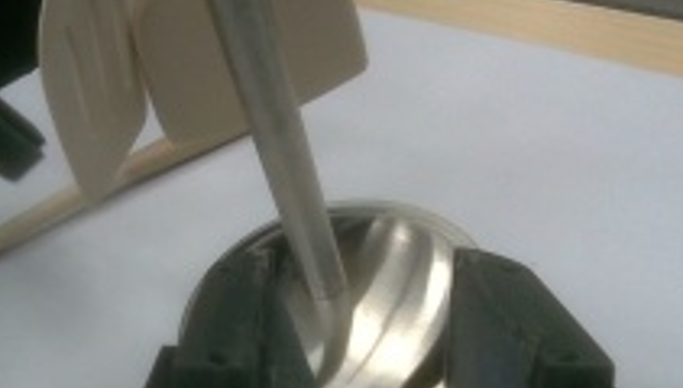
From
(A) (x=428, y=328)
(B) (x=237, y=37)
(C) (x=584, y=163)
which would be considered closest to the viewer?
(B) (x=237, y=37)

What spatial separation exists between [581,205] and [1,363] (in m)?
0.29

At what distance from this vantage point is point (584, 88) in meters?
0.41

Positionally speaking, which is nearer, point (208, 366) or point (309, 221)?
point (208, 366)

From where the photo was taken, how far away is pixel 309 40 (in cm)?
28.7

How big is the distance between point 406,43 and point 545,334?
16.83 inches

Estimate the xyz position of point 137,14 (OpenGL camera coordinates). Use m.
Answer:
(-0.075, 0.066, -0.262)

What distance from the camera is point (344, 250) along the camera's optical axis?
0.34m

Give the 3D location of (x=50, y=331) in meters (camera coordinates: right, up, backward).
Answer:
(-0.149, -0.070, -0.346)

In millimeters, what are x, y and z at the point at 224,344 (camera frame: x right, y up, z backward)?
(-13, -17, -78)

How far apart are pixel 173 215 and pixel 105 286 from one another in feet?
0.19

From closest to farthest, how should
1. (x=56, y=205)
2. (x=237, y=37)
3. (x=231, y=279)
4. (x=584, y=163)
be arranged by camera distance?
(x=231, y=279)
(x=237, y=37)
(x=584, y=163)
(x=56, y=205)

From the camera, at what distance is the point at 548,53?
44.7 centimetres

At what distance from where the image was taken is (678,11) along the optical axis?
1.64 meters

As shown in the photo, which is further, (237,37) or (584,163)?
(584,163)

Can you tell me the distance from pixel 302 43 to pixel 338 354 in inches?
5.12

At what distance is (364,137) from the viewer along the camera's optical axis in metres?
0.42

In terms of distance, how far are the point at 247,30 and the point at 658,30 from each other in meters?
0.35

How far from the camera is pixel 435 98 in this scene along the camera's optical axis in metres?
0.43

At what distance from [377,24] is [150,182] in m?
0.20

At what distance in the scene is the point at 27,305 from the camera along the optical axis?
14.22 inches

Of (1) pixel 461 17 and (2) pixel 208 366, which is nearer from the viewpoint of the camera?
(2) pixel 208 366

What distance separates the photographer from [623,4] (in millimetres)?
1709
